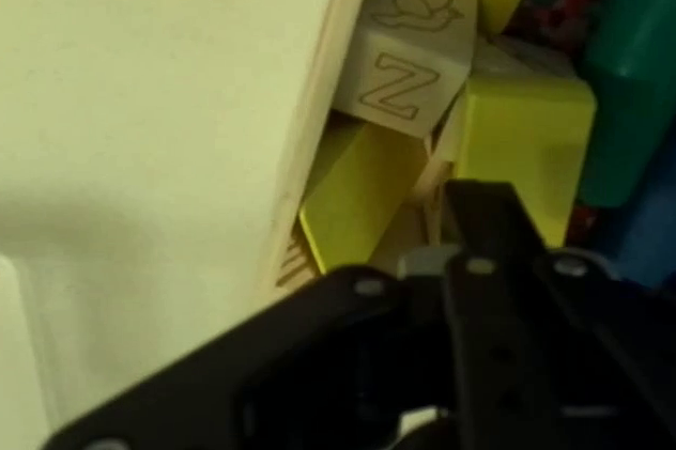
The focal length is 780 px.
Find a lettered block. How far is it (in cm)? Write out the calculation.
Position in the image: (406, 65)
Opposite edges: (354, 32), (468, 71)
Size in the image = sqrt((468 - 354)^2 + (71 - 32)^2) = 120 px
Real size ≈ 2.7 cm
Depth = focal length * real size / size in the image = 780 * 2.7 / 120 = 17.6 cm
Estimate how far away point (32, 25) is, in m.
0.228
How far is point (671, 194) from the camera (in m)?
0.209
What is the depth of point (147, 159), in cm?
24.7
